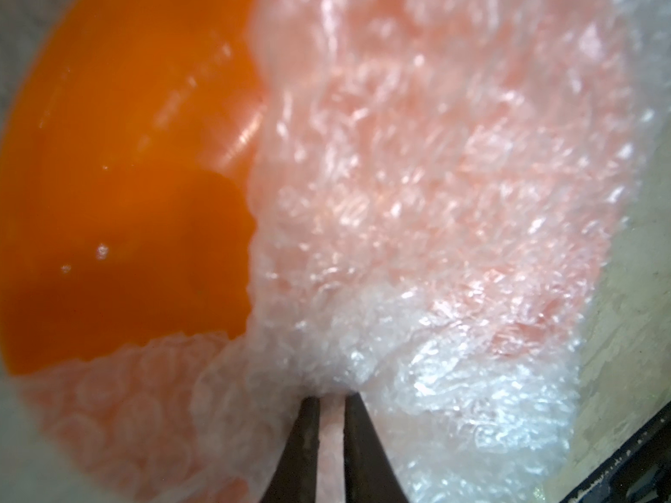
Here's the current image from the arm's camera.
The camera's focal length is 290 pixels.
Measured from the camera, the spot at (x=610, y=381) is 7.4 inches away.
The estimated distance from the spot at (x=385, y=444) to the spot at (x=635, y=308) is 7.1 inches.
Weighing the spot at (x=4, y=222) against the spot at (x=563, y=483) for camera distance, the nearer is the spot at (x=4, y=222).
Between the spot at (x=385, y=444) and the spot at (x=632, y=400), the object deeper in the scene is the spot at (x=632, y=400).
